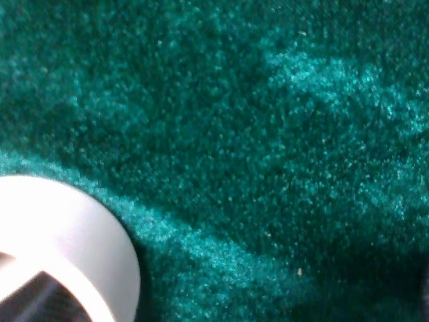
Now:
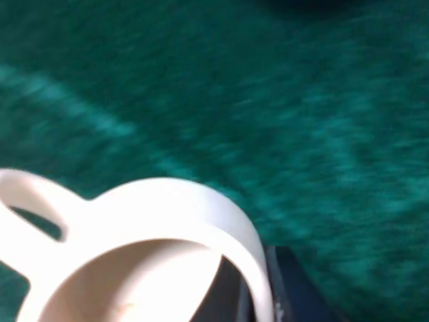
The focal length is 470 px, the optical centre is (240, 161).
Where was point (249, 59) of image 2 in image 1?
out of view
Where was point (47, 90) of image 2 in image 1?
out of view
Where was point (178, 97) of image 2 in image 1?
out of view
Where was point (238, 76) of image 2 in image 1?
out of view
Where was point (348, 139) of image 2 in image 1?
out of view
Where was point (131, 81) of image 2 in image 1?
out of view
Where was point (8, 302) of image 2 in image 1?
out of view
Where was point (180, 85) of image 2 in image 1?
out of view
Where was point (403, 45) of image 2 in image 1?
out of view
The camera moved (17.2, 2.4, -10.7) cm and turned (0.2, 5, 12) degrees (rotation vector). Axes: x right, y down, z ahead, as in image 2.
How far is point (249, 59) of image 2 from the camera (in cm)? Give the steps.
In image 1: out of view, so can't triangulate
Depth by eye ≈ 26.0 cm
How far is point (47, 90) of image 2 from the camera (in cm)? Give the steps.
In image 1: out of view, so can't triangulate
Depth by eye ≈ 24.3 cm
